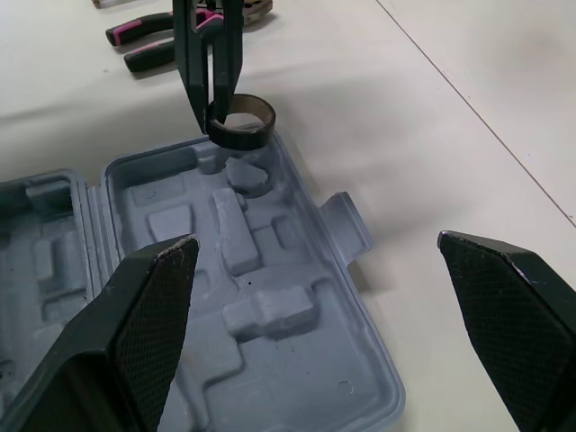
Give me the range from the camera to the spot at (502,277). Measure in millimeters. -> The spot at (502,277) appears at a camera distance of 73 millimeters.
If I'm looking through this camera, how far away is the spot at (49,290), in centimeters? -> The spot at (49,290) appears at a camera distance of 19.3 centimeters.
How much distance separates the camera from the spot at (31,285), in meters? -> The range from the camera to the spot at (31,285) is 0.195 meters.
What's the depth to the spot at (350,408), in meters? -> Along the camera's viewing axis, the spot at (350,408) is 0.171 meters out.
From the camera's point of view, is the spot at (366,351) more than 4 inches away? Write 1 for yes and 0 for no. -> 1
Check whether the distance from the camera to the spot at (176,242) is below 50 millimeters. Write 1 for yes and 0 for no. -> 0
